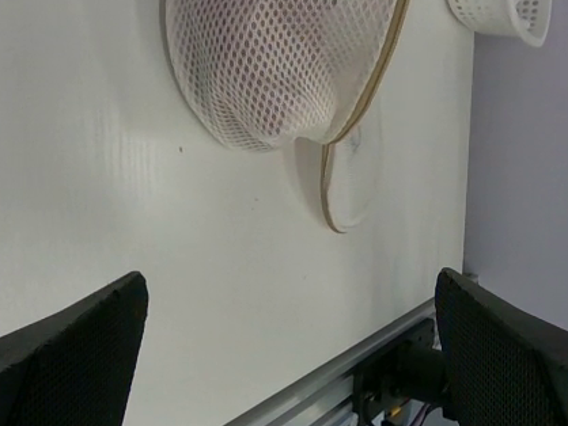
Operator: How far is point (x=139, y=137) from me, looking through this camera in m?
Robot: About 0.313 m.
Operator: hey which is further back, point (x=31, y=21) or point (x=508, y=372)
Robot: Point (x=31, y=21).
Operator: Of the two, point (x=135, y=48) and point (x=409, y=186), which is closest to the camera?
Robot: Point (x=135, y=48).
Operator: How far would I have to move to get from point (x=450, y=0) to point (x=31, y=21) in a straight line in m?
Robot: About 0.543 m.
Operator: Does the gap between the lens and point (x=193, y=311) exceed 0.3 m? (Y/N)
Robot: Y.
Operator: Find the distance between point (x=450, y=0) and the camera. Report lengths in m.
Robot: About 0.654 m.
